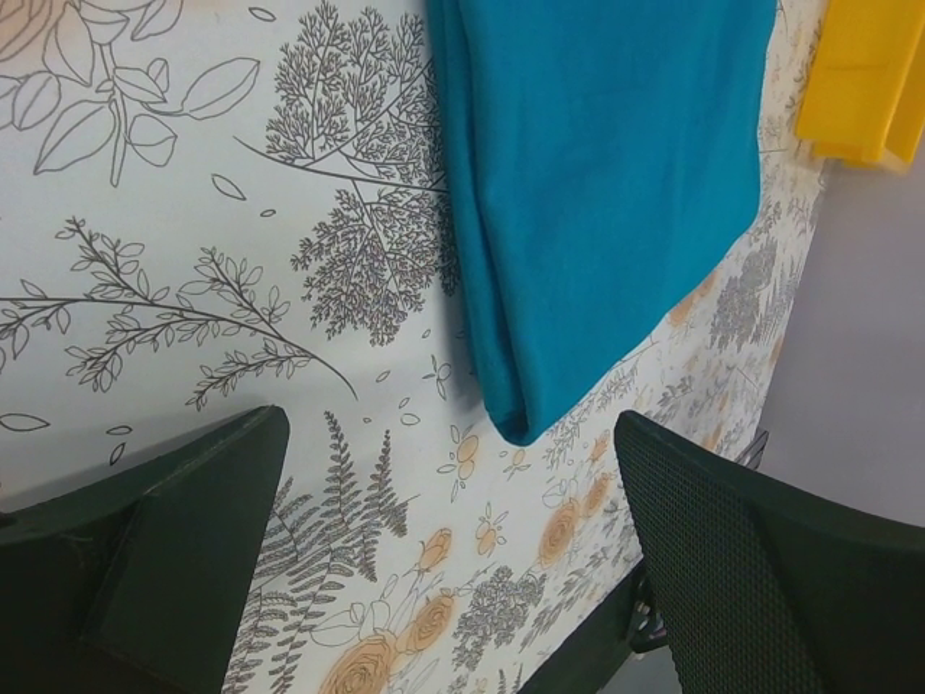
distance gripper fingertips→the teal cloth seen at (599, 116)? Answer in inches. Number only.
Answer:
4.5
